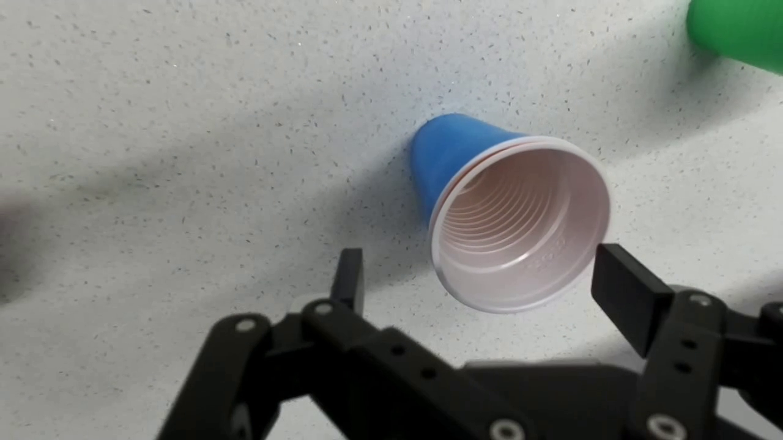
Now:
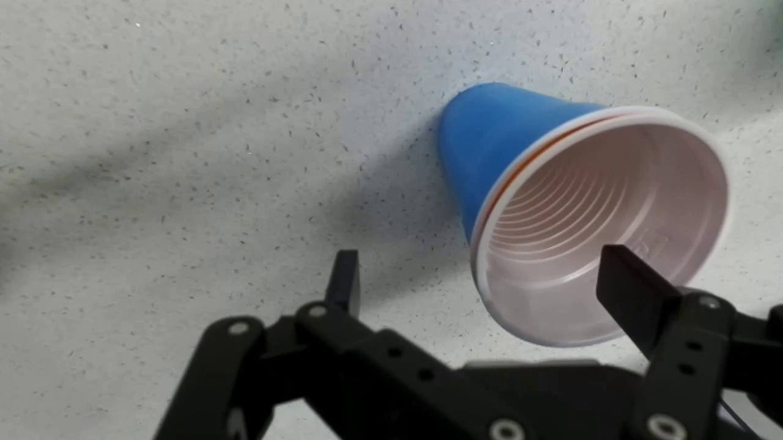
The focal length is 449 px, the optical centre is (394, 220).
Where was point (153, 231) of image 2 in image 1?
[174, 231]
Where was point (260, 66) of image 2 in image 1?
[269, 98]
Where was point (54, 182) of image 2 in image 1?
[96, 188]
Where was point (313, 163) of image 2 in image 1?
[309, 175]
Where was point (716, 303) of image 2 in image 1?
on the gripper
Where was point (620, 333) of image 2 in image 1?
[541, 304]
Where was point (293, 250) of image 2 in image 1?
[290, 248]
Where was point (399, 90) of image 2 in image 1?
[380, 118]
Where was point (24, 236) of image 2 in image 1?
[66, 233]
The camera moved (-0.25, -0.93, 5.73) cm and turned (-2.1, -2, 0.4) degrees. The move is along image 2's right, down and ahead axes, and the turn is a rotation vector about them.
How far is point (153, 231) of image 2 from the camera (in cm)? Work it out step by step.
Same point in image 1: (174, 231)
Lens distortion: small
With the camera's turn undone = (174, 231) rotated by (2.1, 2, -0.4) degrees = (193, 216)
Parallax in x = 193 − 153 = 40 px
Pixels from centre = 193 − 394 = -201 px
Depth = (focal length × move right − pixels from centre × move ahead) / parallax = (449 × (-0.25) − (-201) × 5.73) / 40 = (-112.25 − (-1151.73)) / 40 = 1039.48 / 40 = 26.0 cm
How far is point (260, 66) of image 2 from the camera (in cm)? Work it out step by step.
Same point in image 1: (269, 98)
Lens distortion: small
With the camera's turn undone = (269, 98) rotated by (2.1, 2, -0.4) degrees = (284, 82)
Parallax in x = 284 − 260 = 24 px
Pixels from centre = 284 − 394 = -110 px
Depth = (focal length × move right − pixels from centre × move ahead) / parallax = (449 × (-0.25) − (-110) × 5.73) / 24 = (-112.25 − (-630.3)) / 24 = 518.05 / 24 = 21.6 cm
